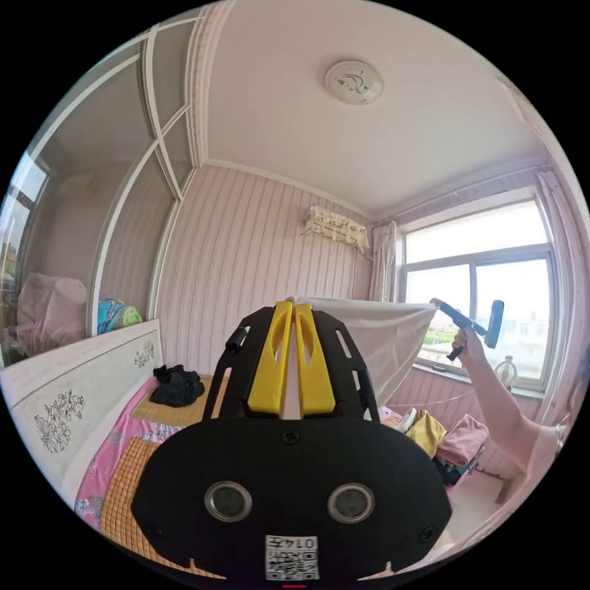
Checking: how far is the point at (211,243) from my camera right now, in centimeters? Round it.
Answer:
167
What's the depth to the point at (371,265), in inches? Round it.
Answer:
107
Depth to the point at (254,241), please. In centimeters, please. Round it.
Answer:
192
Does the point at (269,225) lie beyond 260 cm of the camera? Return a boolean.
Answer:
false
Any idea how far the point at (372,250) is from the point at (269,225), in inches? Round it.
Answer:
69
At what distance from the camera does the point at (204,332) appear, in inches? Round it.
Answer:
62
